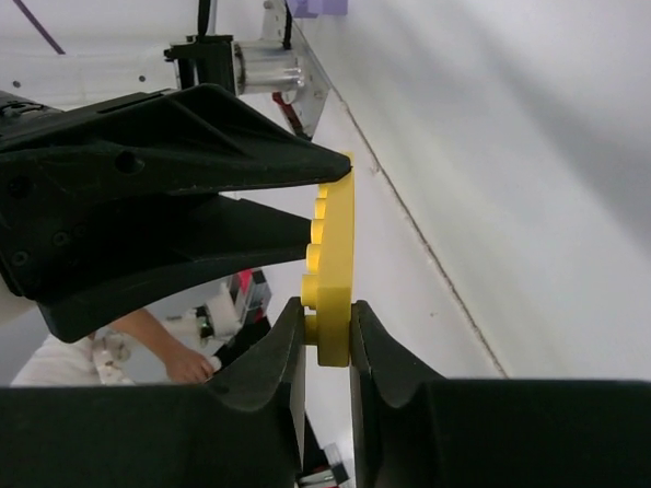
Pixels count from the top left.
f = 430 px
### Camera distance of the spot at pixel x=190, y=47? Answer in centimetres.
48.8 centimetres

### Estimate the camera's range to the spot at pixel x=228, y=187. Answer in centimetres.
16.5 centimetres

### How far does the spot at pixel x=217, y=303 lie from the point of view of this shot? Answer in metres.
1.196 metres

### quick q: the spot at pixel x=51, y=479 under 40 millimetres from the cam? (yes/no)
yes

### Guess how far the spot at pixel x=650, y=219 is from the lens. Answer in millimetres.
242 millimetres

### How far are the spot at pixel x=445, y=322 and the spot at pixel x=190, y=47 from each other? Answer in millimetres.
411 millimetres

